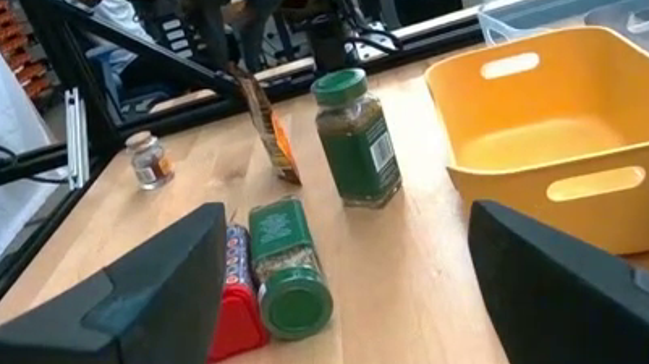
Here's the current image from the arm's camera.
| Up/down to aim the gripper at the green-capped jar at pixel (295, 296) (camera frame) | down |
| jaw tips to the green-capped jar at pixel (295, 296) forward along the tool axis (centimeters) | 17 |
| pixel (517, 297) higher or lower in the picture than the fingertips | lower |
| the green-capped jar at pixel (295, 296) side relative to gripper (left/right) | left |
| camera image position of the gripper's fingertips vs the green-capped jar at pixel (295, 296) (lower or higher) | higher |
